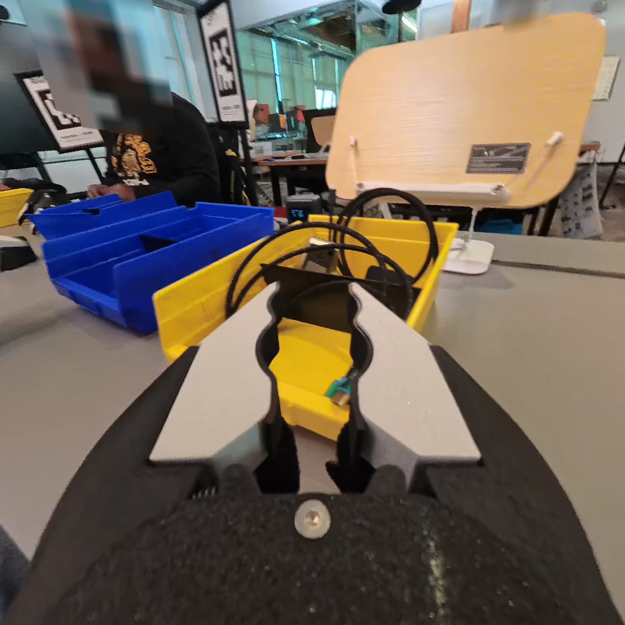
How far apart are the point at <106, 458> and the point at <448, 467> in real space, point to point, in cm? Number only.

7.2

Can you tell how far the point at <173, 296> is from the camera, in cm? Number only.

27.2

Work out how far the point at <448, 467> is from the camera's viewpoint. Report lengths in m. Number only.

0.060

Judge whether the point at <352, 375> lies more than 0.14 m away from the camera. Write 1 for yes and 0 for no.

1

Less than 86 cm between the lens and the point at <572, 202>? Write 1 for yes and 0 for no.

0

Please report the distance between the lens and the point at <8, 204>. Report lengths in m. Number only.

1.137

